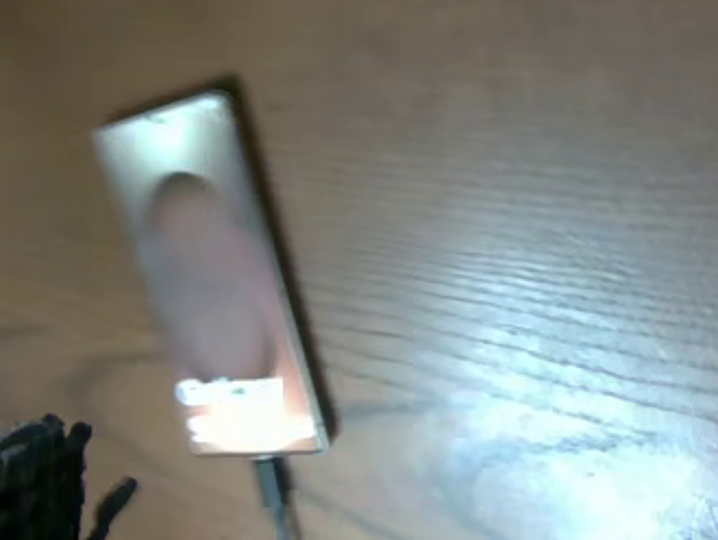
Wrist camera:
For alignment with the phone at (x=175, y=151), the direction of travel is left.
Moving straight along its axis, the tool tip reaches the level of the phone at (x=175, y=151) after 21.1 cm.
